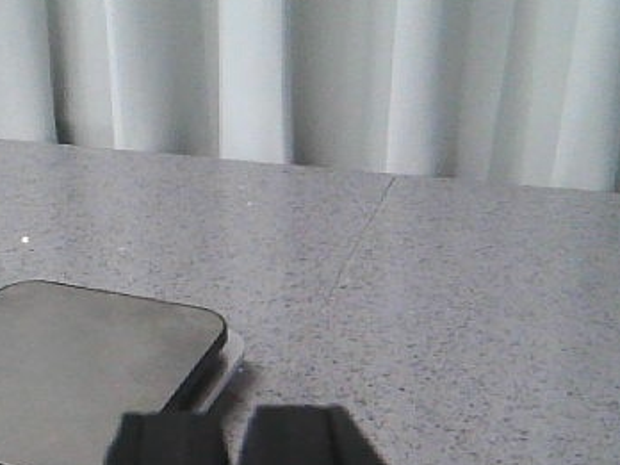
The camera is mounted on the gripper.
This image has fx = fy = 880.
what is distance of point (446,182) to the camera 71.8 centimetres
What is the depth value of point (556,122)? 71.6 centimetres
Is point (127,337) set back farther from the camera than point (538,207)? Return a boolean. false
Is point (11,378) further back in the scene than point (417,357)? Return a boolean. false
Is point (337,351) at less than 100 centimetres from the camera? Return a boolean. true
